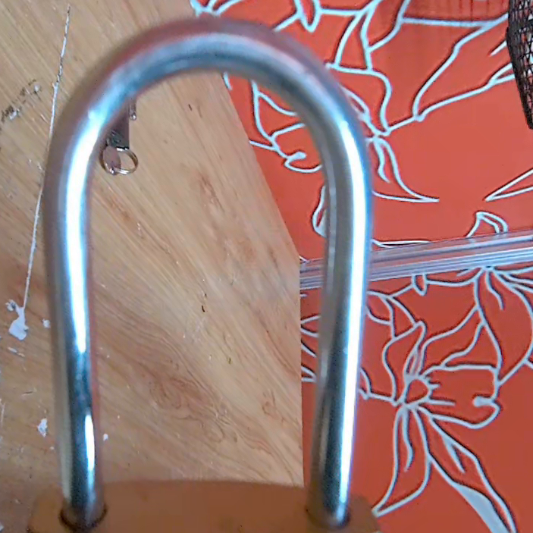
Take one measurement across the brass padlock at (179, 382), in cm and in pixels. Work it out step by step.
True span ≈ 4.4 cm
Opposite edges: (55, 382), (355, 382)
Span in the image = 355 - 55 = 300 px
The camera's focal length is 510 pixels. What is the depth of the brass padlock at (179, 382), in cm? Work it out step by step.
Depth = focal length × true span / span in the image = 510 × 4.4 / 300 = 7.5 cm
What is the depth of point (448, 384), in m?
0.726
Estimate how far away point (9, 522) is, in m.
0.202
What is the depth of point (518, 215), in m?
0.735
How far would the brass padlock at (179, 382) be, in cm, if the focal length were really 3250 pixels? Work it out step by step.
Depth = focal length × true span / span in the image = 3250 × 4.4 / 300 = 47.7 cm
